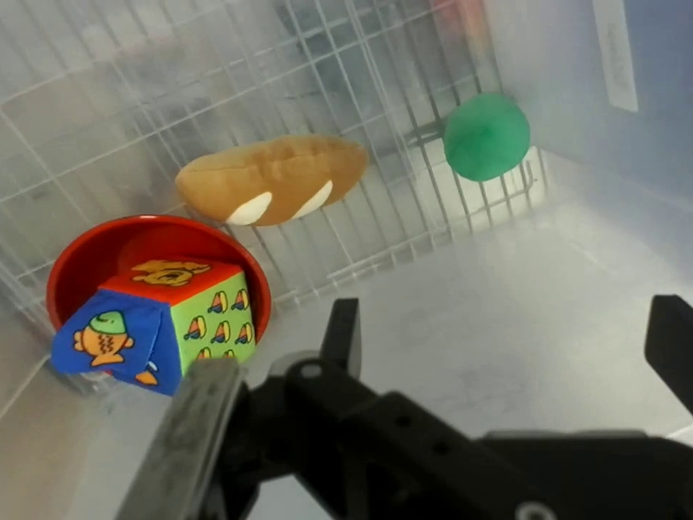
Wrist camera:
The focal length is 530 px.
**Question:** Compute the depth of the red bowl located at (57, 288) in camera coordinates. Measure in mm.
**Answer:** It's roughly 393 millimeters from the lens.

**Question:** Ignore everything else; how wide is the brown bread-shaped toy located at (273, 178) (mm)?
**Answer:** roughly 62 millimeters

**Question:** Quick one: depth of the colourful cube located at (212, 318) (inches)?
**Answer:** The camera is 15.6 inches from the colourful cube located at (212, 318).

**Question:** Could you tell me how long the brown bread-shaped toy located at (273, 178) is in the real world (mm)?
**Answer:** 141 millimeters.

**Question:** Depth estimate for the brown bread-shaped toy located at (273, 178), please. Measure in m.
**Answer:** Somewhere near 0.390 meters.

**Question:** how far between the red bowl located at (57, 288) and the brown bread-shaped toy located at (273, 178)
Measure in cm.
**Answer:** 18.1 centimeters or so.

